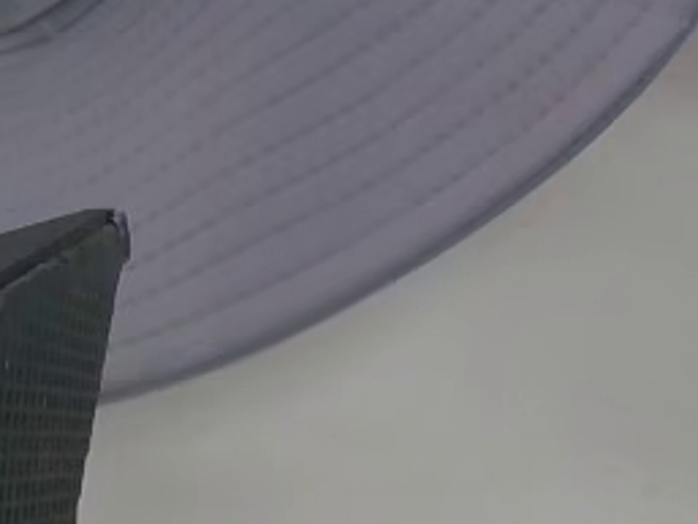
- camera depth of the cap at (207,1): 19.0 centimetres.
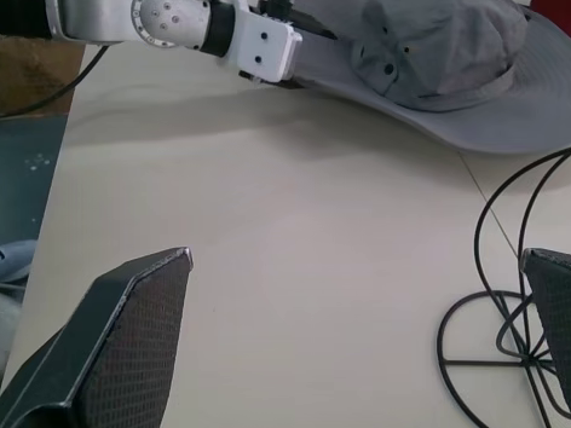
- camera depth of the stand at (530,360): 32.2 centimetres.
